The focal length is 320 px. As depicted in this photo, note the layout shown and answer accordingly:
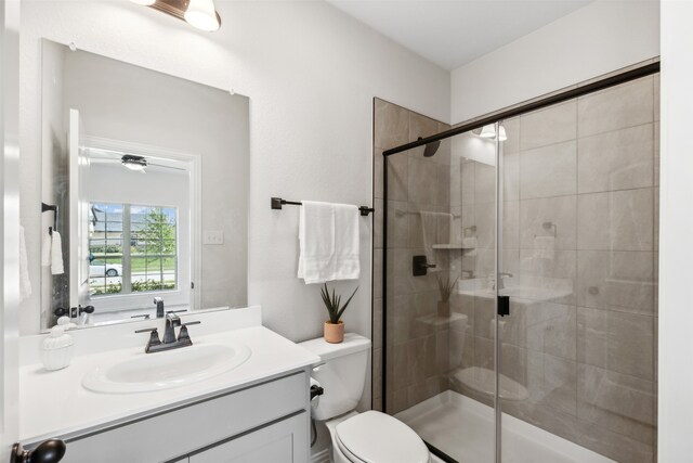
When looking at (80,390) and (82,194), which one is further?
(82,194)

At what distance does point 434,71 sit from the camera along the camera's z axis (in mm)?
2400

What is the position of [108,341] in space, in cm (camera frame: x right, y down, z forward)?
(-87, 40, 117)

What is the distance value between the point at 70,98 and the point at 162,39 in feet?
1.38

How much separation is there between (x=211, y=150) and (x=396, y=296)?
52.9 inches

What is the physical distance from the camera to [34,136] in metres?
1.06

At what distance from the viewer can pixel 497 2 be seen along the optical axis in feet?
5.82

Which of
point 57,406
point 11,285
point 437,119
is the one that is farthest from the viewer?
point 437,119

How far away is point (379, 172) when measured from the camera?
2.03 m

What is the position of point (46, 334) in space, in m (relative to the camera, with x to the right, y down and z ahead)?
(-1.00, 0.34, 1.06)

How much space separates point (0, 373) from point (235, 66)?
1441 mm

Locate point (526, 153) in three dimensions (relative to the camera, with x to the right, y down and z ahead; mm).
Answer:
(868, -376, 1528)

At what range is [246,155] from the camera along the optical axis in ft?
4.92

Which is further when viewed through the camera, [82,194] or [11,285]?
[82,194]

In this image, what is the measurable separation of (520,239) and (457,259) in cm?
34

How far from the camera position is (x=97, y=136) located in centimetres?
119

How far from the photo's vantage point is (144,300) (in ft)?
4.17

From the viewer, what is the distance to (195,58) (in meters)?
1.37

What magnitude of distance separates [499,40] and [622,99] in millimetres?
1146

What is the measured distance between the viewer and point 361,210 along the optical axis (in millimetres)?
1899

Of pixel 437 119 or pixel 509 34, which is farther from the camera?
pixel 437 119

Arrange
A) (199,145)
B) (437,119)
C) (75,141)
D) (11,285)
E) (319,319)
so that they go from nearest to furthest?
(11,285) → (75,141) → (199,145) → (319,319) → (437,119)

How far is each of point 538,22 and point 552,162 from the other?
107cm
